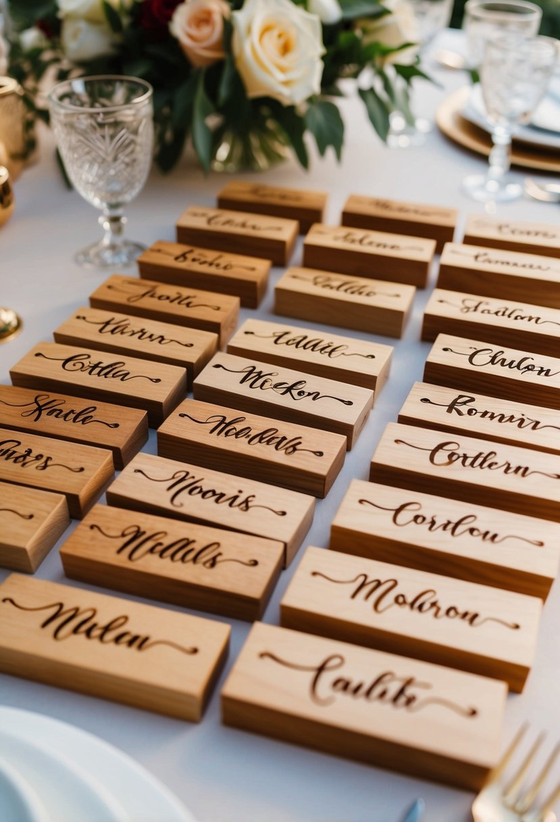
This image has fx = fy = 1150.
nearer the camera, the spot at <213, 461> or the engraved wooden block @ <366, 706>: the engraved wooden block @ <366, 706>
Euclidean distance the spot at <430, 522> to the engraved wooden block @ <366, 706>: 3.4 in
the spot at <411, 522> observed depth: 17.1 in
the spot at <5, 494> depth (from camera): 17.6 in
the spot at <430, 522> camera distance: 17.1 in
